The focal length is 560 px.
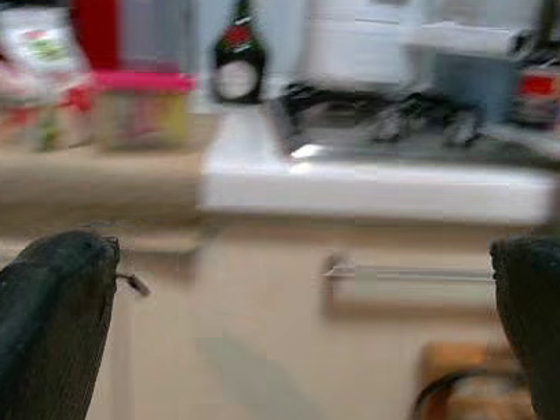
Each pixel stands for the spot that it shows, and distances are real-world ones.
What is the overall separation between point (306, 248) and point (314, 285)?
35 millimetres

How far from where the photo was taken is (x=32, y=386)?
6.4 centimetres

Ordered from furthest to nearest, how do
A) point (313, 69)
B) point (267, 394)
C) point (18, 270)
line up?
point (313, 69) → point (267, 394) → point (18, 270)

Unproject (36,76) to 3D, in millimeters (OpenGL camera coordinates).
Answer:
(-191, 105, -430)

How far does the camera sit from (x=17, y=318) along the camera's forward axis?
64 mm

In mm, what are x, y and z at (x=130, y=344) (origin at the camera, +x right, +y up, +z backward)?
(-132, -118, -491)

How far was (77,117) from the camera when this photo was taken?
1.536 feet

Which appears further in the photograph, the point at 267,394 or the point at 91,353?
the point at 267,394

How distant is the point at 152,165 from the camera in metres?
0.433

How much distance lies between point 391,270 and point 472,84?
17.31 inches

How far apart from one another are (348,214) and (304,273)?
0.065m

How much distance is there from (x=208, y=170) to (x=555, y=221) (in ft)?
0.941

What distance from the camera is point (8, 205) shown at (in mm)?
423

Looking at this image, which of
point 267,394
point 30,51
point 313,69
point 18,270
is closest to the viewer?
point 18,270

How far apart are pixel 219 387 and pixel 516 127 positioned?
0.588 meters

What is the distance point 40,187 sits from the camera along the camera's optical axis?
41.9cm

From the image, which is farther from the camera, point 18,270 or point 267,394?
point 267,394

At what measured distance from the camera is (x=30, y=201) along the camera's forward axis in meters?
0.422

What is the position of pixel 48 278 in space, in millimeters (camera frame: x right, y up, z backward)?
(-30, -9, -71)

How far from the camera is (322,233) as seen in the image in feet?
1.525

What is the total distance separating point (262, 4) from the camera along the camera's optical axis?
0.927 metres

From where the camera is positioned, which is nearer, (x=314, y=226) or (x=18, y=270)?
(x=18, y=270)

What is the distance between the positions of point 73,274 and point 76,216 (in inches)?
14.73
